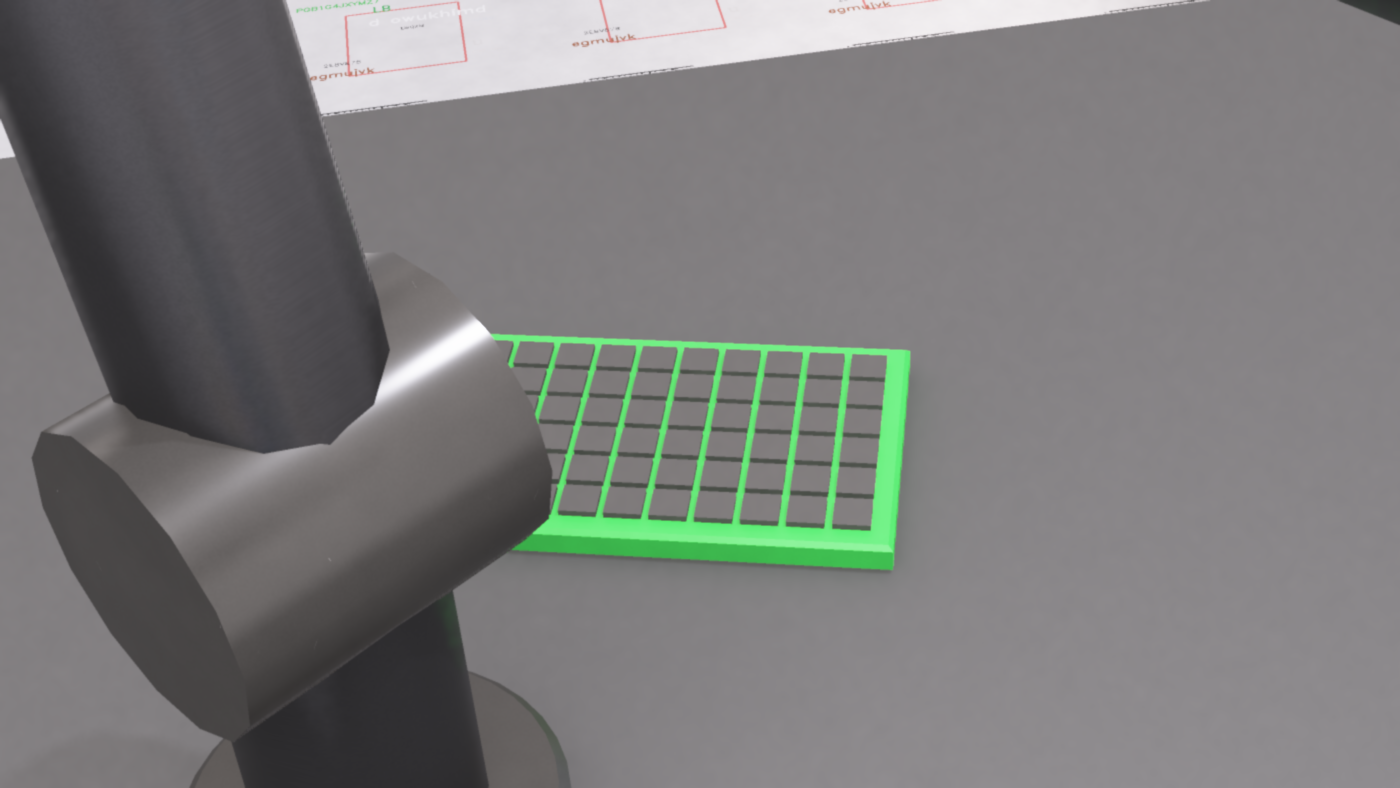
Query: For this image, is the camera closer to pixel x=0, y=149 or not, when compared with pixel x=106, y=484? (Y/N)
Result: N
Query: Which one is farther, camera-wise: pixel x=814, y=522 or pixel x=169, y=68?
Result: pixel x=814, y=522
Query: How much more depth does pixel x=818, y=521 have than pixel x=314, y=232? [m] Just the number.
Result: 0.285
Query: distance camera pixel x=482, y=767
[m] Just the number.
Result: 0.716
